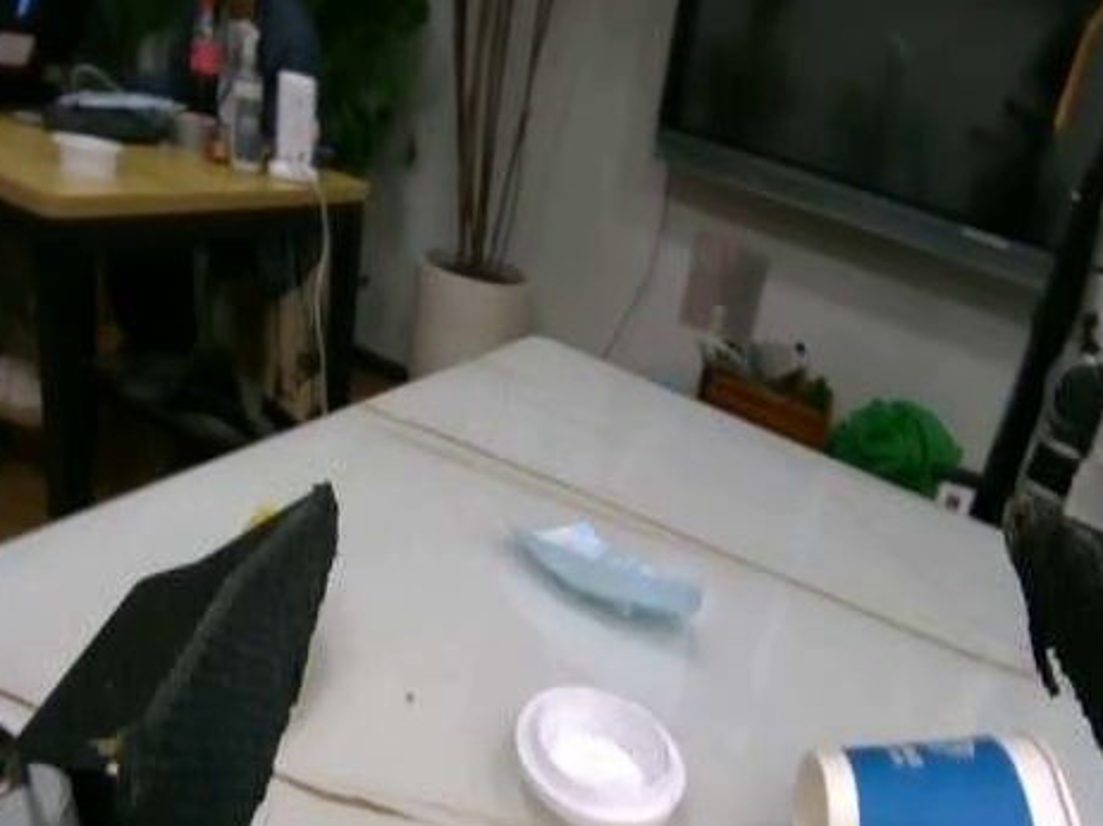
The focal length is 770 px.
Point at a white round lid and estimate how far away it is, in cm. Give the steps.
Position in the image: (602, 760)
Opposite edges: (519, 722), (677, 801)
Size in pixels = √((677 - 519)² + (801 - 722)²) = 177 px
Real size ≈ 9.1 cm
Depth = focal length · real size / size in pixels = 770 · 9.1 / 177 = 39.6 cm
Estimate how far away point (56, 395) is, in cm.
124.1
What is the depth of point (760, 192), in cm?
232.4
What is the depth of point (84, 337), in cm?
124.4
